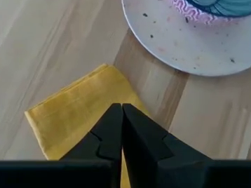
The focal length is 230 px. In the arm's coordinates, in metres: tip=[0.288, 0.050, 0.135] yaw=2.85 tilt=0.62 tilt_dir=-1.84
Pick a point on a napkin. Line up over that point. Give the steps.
Napkin: at (68, 123)
Going straight down, the gripper lands at: (116, 129)
Error right in the image ≈ -0.052 m
Error up in the image ≈ 0.005 m
Image right, in the arm's axes = (cos(yaw), sin(yaw)) = (cos(2.85), sin(2.85)) = (-0.958, 0.287)
Image up, in the arm's axes = (-sin(yaw), cos(yaw)) = (-0.287, -0.958)
Move = error right * image right + error up * image up = -0.052 * (-0.958, 0.287) + 0.005 * (-0.287, -0.958) = (0.048, -0.020) m
New position = tip + move = (0.288, 0.050) + (0.048, -0.020) = (0.336, 0.030) m
Distance to move = sqrt(0.048^2 + (-0.020)^2) = 0.052 m
Lined up before the move (within 0.02 m)? 0.052 >= 0.02, so no
